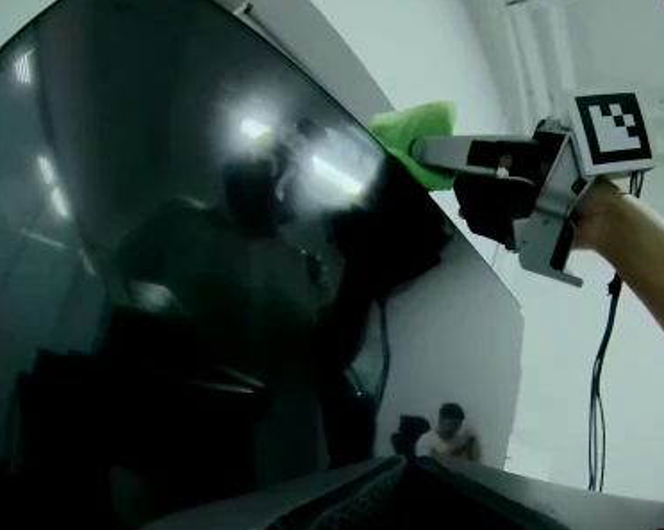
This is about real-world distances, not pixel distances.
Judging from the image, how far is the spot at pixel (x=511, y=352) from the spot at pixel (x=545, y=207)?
~28.6 cm

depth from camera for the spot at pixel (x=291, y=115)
~16.5 cm

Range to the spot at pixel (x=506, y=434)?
~31.1 cm

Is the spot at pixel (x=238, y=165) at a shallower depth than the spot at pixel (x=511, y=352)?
yes

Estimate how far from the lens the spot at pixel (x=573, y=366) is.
~115.5 cm

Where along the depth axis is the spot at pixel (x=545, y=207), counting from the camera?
~16.0 cm

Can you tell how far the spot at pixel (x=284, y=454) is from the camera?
~12.7 cm

